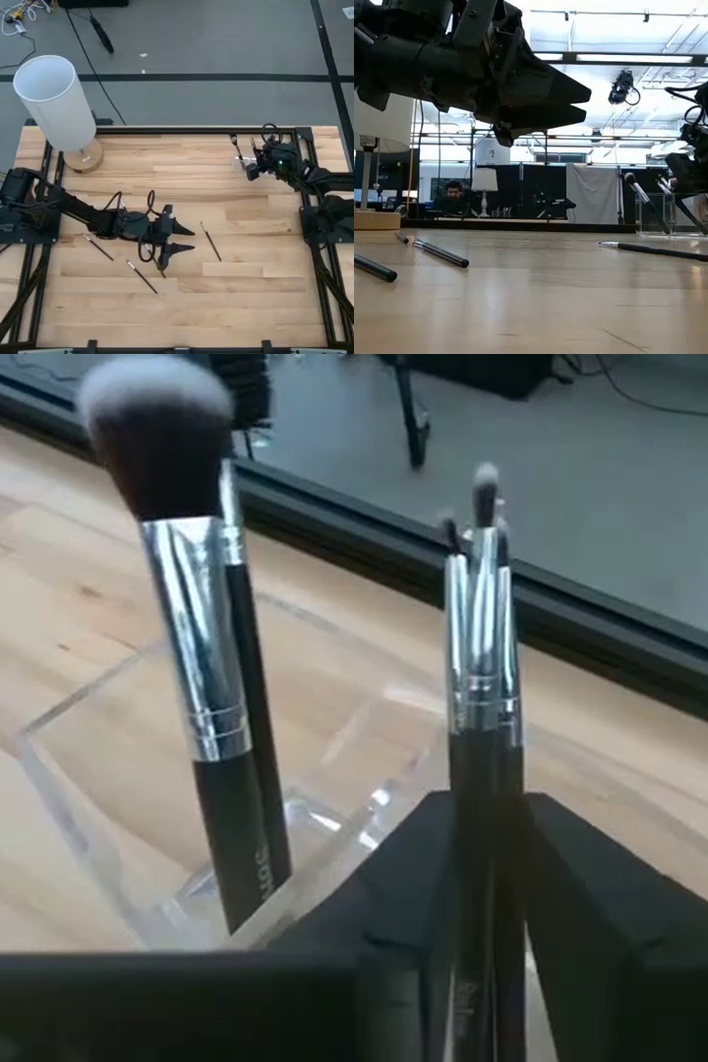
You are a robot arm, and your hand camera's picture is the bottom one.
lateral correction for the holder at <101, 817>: left
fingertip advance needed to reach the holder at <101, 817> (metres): 0.071
